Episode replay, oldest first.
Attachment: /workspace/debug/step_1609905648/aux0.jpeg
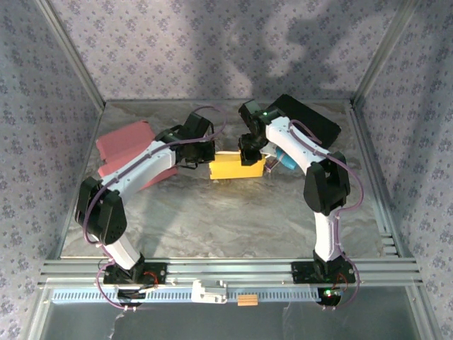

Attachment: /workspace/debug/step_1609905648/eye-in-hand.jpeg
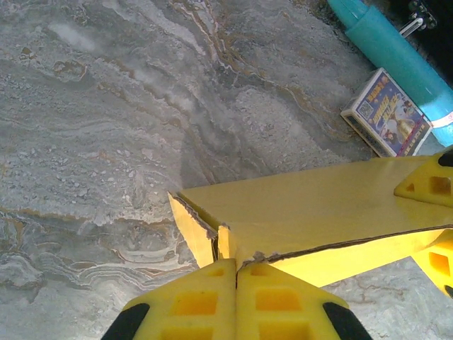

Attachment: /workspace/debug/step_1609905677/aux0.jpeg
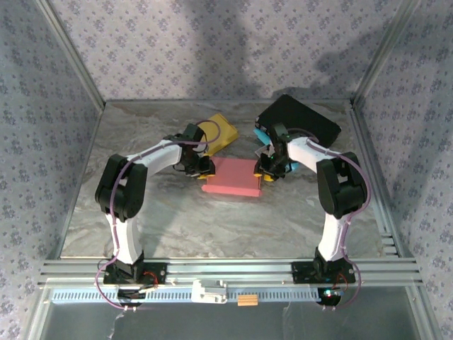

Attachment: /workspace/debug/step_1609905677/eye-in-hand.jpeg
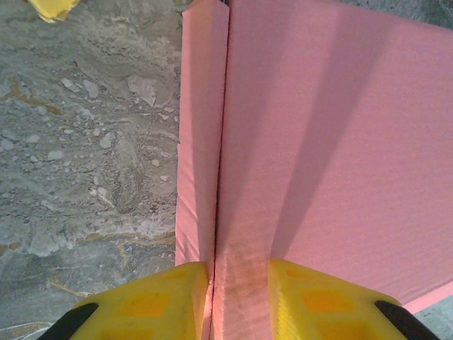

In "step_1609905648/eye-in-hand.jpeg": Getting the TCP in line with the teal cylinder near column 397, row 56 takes 16 cm to the right and 6 cm up.
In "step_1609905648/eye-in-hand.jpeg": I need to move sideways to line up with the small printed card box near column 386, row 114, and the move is 15 cm to the right.
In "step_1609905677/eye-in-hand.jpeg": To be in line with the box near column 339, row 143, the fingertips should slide 4 cm to the right.
